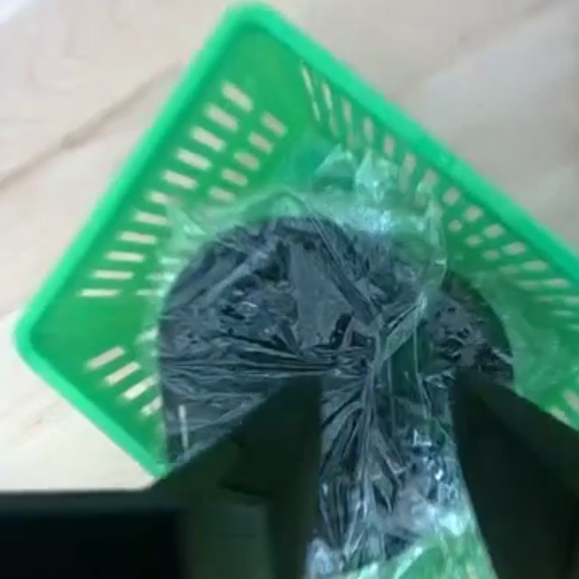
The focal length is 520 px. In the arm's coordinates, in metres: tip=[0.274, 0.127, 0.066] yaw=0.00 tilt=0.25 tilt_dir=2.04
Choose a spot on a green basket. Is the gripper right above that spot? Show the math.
Green basket: at (108, 273)
Spot straight below the gripper: (387, 360)
Gap right in the picture: about -0.081 m
Gap up in the picture: about 0.020 m
Picture right, in the arm's axes = (cos(yaw), sin(yaw)) = (cos(0.00), sin(0.00)) = (1.000, 0.000)
Picture up, in the arm's axes = (-sin(yaw), cos(yaw)) = (0.000, 1.000)
Move = gap right * picture right + gap up * picture up = -0.081 * (1.000, 0.000) + 0.020 * (0.000, 1.000) = (-0.081, 0.020) m
New position = tip + move = (0.274, 0.127) + (-0.081, 0.020) = (0.193, 0.147) m
Distance to move = sqrt((-0.081)^2 + 0.020^2) = 0.083 m
Lined up (within 0.02 m)? 0.083 >= 0.02, so no
